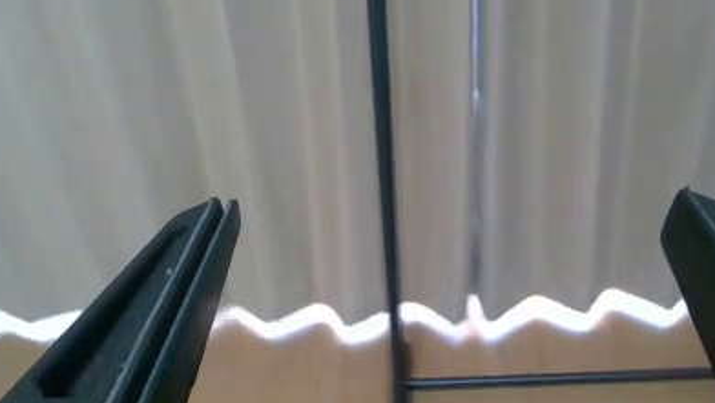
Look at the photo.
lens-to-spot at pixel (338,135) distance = 102.2 cm
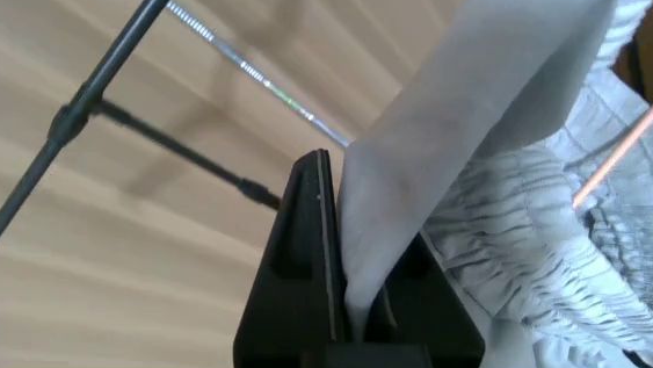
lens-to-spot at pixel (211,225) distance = 98.7 cm
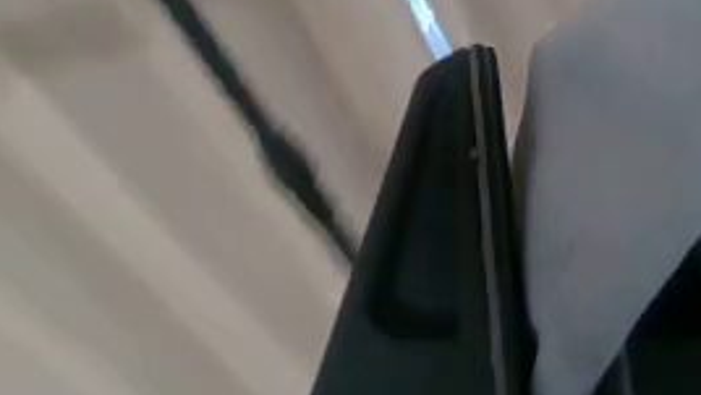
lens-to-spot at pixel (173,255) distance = 110.2 cm
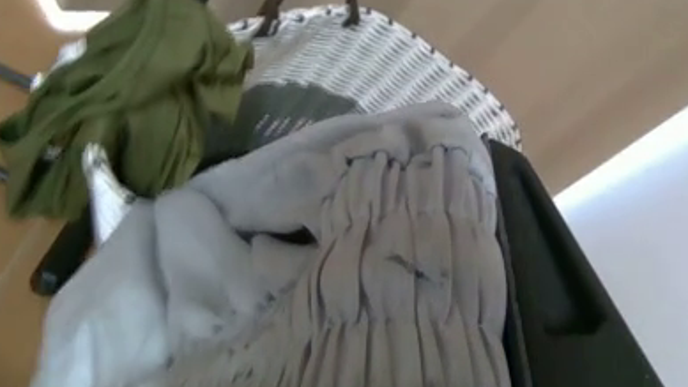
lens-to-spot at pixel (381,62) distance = 70.8 cm
